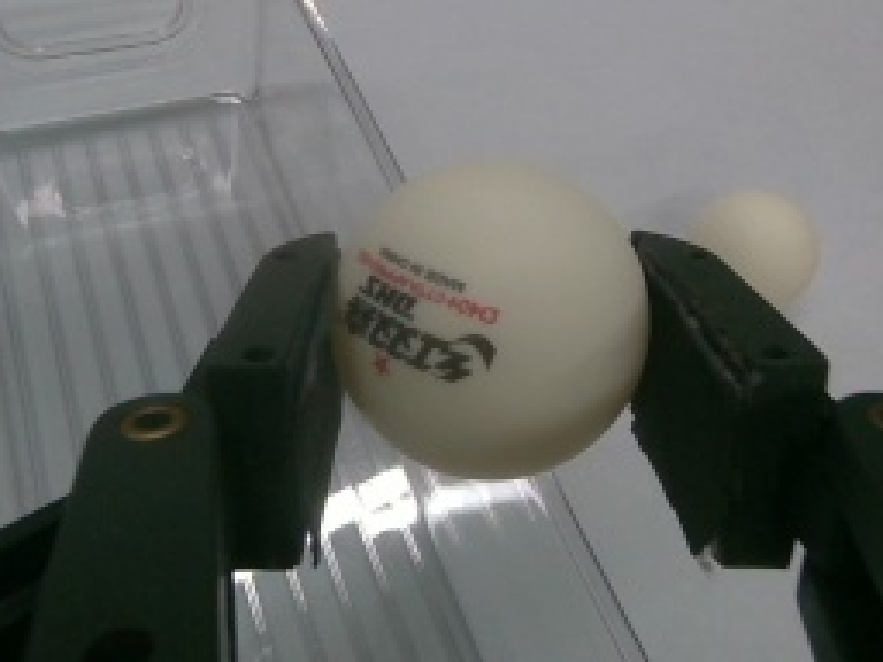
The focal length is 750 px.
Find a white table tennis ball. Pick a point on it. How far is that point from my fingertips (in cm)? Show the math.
Where the fingertips would meet: pixel (474, 298), depth ~ 11.4 cm
White table tennis ball: pixel (753, 225), depth ~ 22.7 cm
Forward = object depth - fingertip depth = 22.7 - 11.4 = 11.3 cm
Right of the fingertips ~ 9.4 cm
Down from the fingertips ~ -1.4 cm
Straight-line distance = sqrt(forward**2 + right**2 + down**2) = sqrt(11.3**2 + 9.4**2 + (-1.4)**2) = 14.8 cm
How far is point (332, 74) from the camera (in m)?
0.182
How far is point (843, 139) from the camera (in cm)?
31.1
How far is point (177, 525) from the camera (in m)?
0.057
